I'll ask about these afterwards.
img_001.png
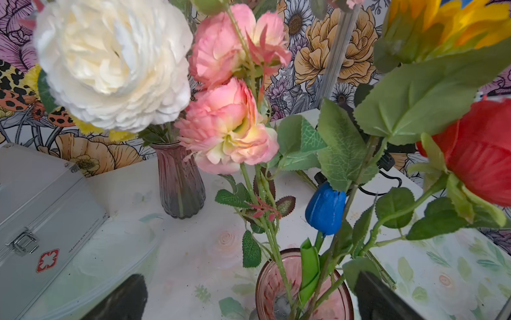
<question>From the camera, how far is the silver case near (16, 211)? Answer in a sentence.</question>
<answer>The silver case near (16, 211) is at a depth of 0.317 m.</answer>
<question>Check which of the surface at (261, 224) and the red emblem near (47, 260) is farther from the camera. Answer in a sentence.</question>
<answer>Given the surface at (261, 224) and the red emblem near (47, 260), the farther one from the lens is the red emblem near (47, 260).</answer>
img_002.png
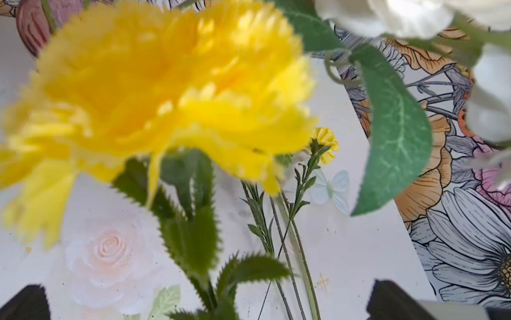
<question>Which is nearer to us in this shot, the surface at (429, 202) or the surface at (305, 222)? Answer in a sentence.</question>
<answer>Of the surface at (429, 202) and the surface at (305, 222), the camera is closer to the surface at (305, 222).</answer>
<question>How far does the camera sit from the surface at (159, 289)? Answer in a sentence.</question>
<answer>The surface at (159, 289) sits 0.417 m from the camera.</answer>
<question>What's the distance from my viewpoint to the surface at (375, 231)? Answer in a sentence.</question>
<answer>The surface at (375, 231) is at a depth of 0.670 m.</answer>
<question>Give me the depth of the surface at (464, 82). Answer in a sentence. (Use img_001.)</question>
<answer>The distance between the camera and the surface at (464, 82) comes out to 0.126 m.</answer>
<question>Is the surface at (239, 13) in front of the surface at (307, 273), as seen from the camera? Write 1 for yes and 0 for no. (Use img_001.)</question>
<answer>1</answer>
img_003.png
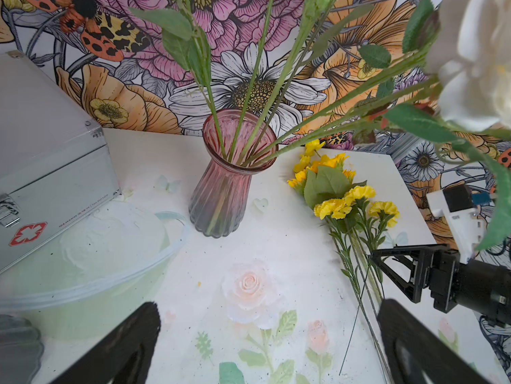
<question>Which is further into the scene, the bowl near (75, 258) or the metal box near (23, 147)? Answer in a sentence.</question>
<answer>In terms of distance to the camera, between the bowl near (75, 258) and the metal box near (23, 147) the larger belongs to the bowl.</answer>
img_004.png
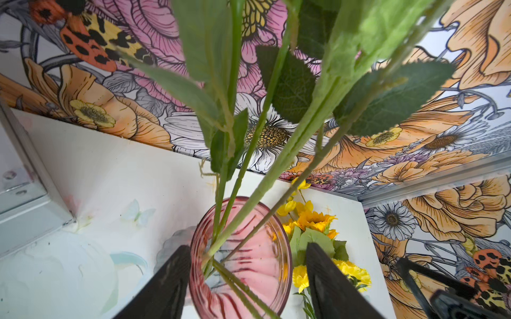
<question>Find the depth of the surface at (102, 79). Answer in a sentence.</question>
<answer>From the lens, the surface at (102, 79) is about 0.242 m away.</answer>
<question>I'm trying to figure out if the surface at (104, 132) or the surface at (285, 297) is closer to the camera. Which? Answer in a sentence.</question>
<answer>Comparing how far the surface at (104, 132) and the surface at (285, 297) are from the camera, the nearer is the surface at (285, 297).</answer>
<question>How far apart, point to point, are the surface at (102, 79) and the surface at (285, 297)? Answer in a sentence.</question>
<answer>Between the surface at (102, 79) and the surface at (285, 297), the distance is 0.322 m.</answer>
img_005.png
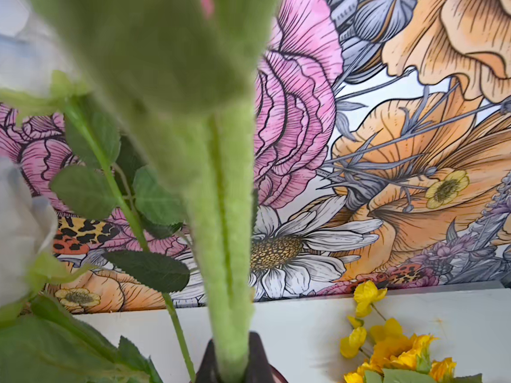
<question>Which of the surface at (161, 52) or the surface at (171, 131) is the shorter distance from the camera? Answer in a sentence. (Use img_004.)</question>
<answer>Comparing how far the surface at (161, 52) and the surface at (171, 131) are from the camera, the nearer is the surface at (161, 52).</answer>
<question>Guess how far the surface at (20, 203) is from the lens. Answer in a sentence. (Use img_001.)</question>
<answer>By my estimate, the surface at (20, 203) is 0.325 m from the camera.</answer>
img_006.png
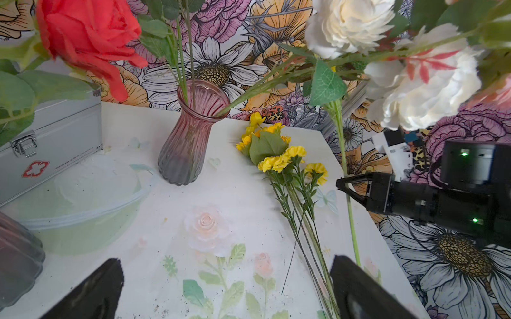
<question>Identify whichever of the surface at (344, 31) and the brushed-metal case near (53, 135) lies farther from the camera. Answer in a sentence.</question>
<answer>Of the surface at (344, 31) and the brushed-metal case near (53, 135), the more remote from the camera is the brushed-metal case near (53, 135).</answer>
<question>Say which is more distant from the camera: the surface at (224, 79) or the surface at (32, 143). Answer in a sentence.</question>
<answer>Between the surface at (224, 79) and the surface at (32, 143), the object deeper in the scene is the surface at (224, 79).</answer>
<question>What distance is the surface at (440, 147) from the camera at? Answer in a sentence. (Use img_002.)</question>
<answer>Relative to the camera, the surface at (440, 147) sits at a depth of 0.719 m.</answer>
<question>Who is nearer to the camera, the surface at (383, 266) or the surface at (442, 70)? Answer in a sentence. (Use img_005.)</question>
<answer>Checking the surface at (383, 266) against the surface at (442, 70), the one with less depth is the surface at (442, 70).</answer>
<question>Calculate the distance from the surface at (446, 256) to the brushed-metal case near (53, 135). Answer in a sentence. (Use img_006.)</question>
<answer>Measured point to point, the surface at (446, 256) and the brushed-metal case near (53, 135) are 0.954 m apart.</answer>
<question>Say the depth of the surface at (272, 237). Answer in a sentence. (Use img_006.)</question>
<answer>The camera is separated from the surface at (272, 237) by 0.539 m.</answer>
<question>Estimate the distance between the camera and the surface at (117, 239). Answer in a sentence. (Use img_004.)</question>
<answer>Looking through the camera, the surface at (117, 239) is about 0.279 m away.</answer>
